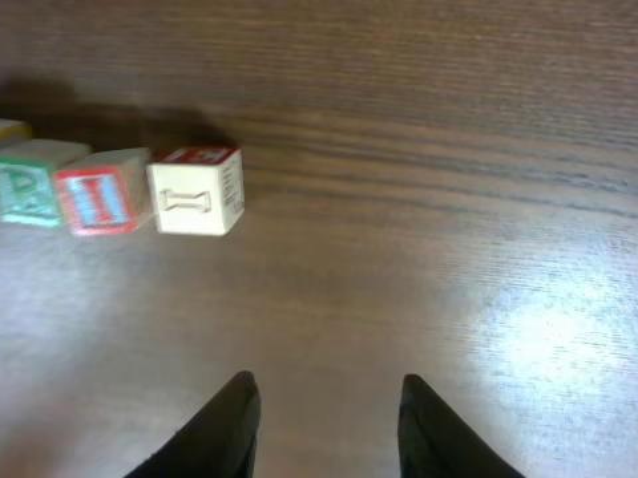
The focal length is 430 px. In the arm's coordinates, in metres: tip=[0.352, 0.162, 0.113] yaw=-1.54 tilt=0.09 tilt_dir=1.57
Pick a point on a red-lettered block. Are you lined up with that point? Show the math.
Red-lettered block: at (104, 193)
Where the gripper would land: (351, 207)
Offset right in the image ≈ -0.103 m
Offset up in the image ≈ 0.013 m
Image right, in the arm's axes = (cos(yaw), sin(yaw)) = (cos(-1.54), sin(-1.54)) = (0.031, -1.000)
Image up, in the arm's axes = (-sin(yaw), cos(yaw)) = (1.000, 0.031)
Move = offset right × image right + offset up × image up = -0.103 × (0.031, -1.000) + 0.013 × (1.000, 0.031) = (0.010, 0.103) m
New position = tip + move = (0.352, 0.162) + (0.010, 0.103) = (0.362, 0.265) m
Length of the move = √(0.010² + 0.103²) = 0.103 m
Lined up (within 0.02 m)? 0.103 ≥ 0.02, so no
